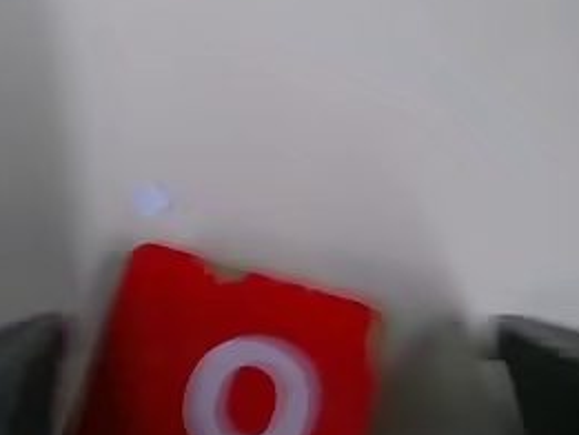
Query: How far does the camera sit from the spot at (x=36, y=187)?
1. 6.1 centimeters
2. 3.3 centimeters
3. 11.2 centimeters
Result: 3
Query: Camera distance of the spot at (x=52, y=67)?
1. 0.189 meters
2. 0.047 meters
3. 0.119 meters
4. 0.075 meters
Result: 3
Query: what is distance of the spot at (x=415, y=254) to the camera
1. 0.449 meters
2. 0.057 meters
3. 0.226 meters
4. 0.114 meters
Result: 4
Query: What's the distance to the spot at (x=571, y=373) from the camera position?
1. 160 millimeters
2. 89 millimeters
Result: 2
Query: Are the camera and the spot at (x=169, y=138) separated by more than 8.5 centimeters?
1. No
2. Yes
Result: 2
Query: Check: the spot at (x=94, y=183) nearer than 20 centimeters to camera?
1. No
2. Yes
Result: 2
